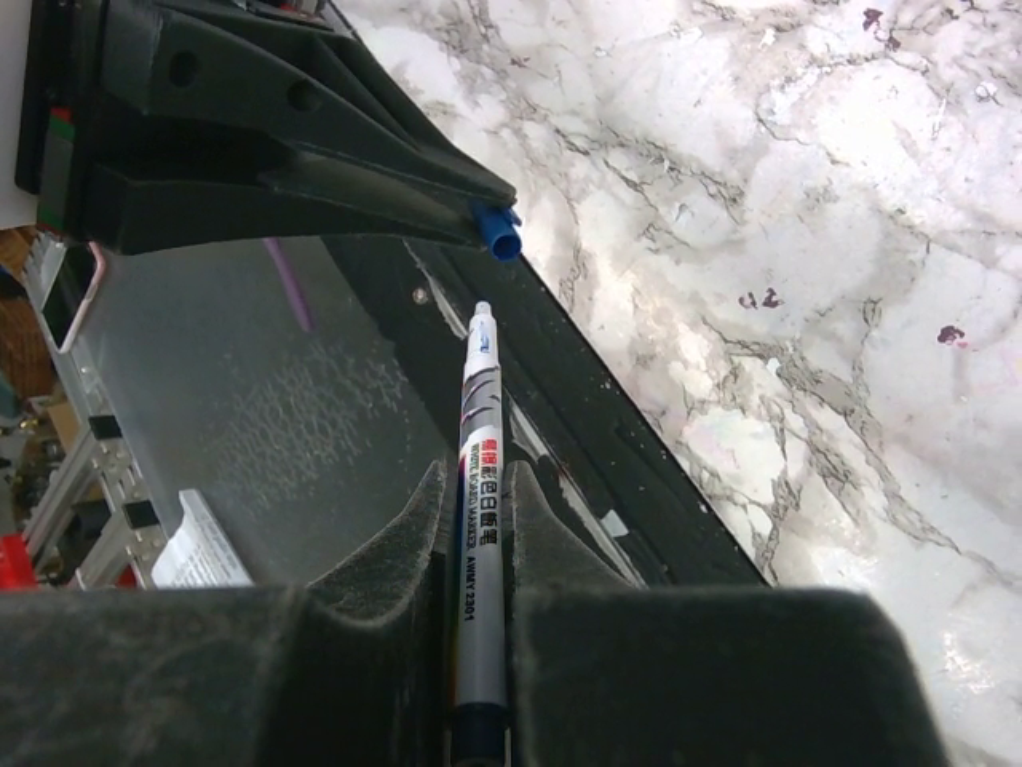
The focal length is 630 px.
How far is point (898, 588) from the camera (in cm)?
29.2
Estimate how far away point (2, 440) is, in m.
2.056
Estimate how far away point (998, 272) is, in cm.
26.6
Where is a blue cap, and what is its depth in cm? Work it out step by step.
Position in the image: (495, 222)
Edges: (496, 208), (496, 256)
Apparent span = 256 - 208 = 48 px
Physical span ≈ 1.7 cm
Depth = focal length · physical span / apparent span = 630 · 1.7 / 48 = 22.3 cm
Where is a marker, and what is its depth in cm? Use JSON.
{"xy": [481, 683], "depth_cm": 9.0}
